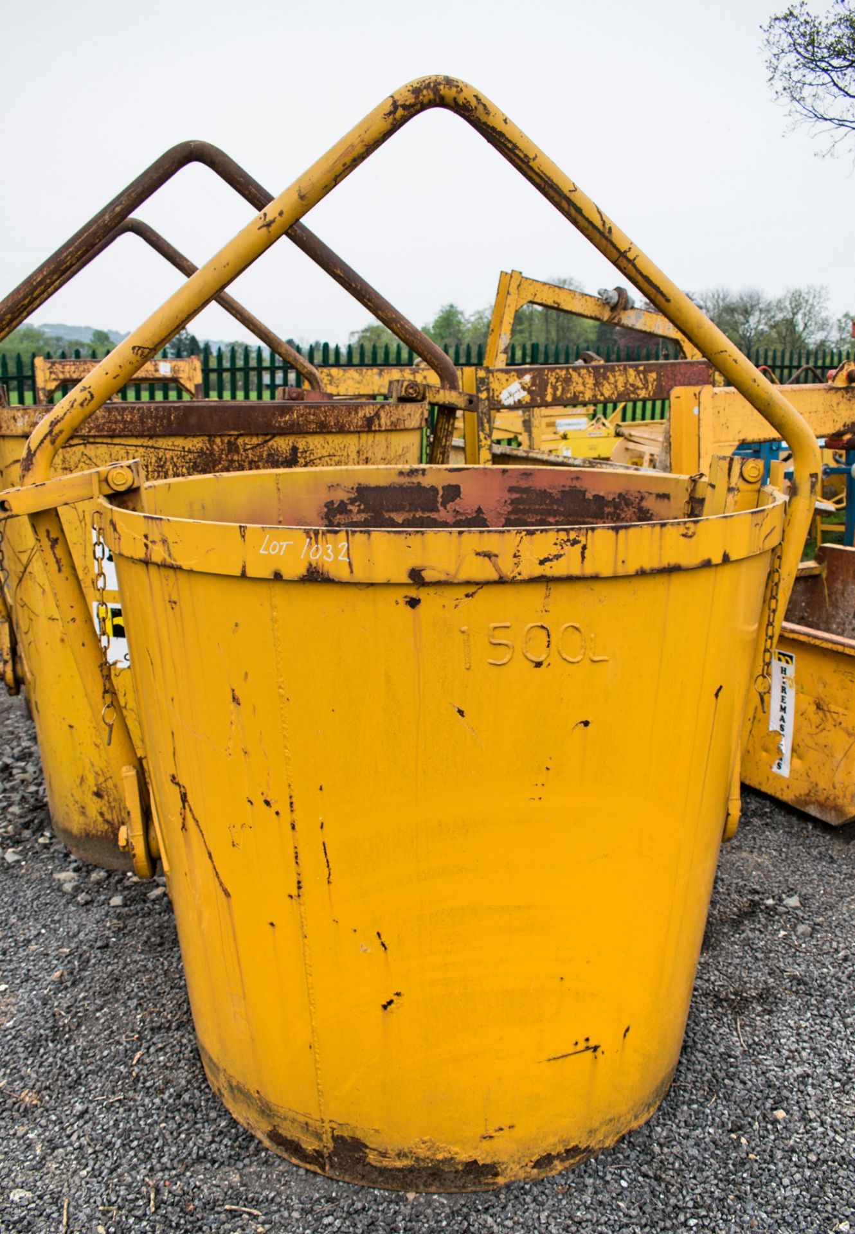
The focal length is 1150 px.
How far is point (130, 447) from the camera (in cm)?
336.2
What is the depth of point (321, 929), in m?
2.26
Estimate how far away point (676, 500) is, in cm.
304.0
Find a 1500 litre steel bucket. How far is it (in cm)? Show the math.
Location: (432, 742)
Opposite edges: (406, 94), (449, 1182)
Size in the image = √((449 − 406)² + (1182 − 94)²) = 1089 px
True size ≈ 214.7 cm
Depth = focal length × true size ÷ size in the image = 1150 × 214.7 ÷ 1089 = 226.7 cm
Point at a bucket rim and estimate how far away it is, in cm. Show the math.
Location: (434, 544)
Opposite edges: (108, 540), (780, 540)
Size in the image = 780 − 108 = 672 px
True size ≈ 118.8 cm
Depth = focal length × true size ÷ size in the image = 1150 × 118.8 ÷ 672 = 203.3 cm
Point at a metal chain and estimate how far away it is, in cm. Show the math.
Location: (103, 621)
Opposite edges: (95, 509), (107, 744)
Size in the image = √((107 − 95)² + (744 − 509)²) = 235 px
True size ≈ 53.4 cm
Depth = focal length × true size ÷ size in the image = 1150 × 53.4 ÷ 235 = 261.3 cm
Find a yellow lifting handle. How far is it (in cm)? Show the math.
Location: (287, 218)
Opposite edges: (33, 434), (663, 274)
Size in the image = √((663 − 33)² + (434 − 274)²) = 650 px
True size ≈ 132.0 cm
Depth = focal length × true size ÷ size in the image = 1150 × 132.0 ÷ 650 = 233.5 cm
